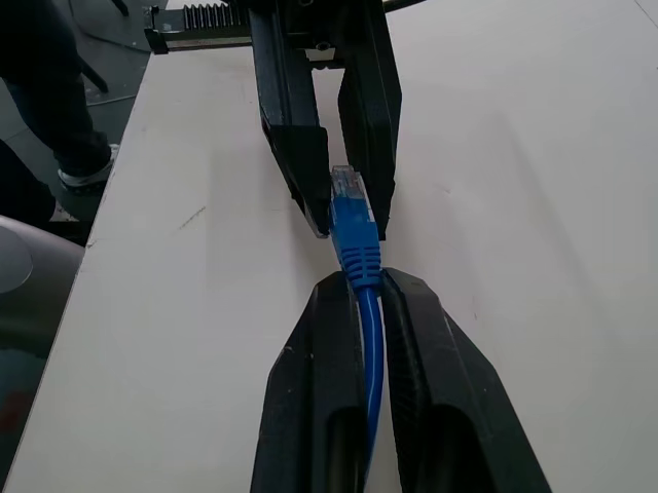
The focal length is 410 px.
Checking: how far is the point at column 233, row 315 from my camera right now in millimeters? 160 millimeters
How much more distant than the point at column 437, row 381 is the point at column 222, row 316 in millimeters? 99 millimeters
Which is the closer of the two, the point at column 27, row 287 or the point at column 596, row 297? the point at column 596, row 297
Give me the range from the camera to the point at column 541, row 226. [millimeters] 186 millimeters
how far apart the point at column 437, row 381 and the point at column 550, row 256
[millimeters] 144 millimeters
